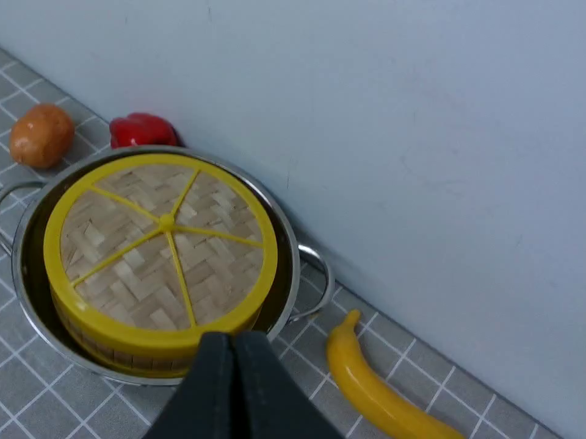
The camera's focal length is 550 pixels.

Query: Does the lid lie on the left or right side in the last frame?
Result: left
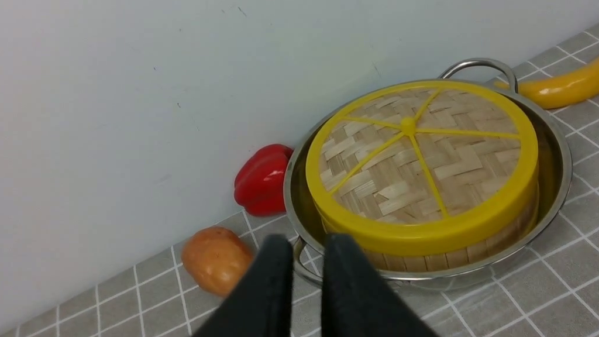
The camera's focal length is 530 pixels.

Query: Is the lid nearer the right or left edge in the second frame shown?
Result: right
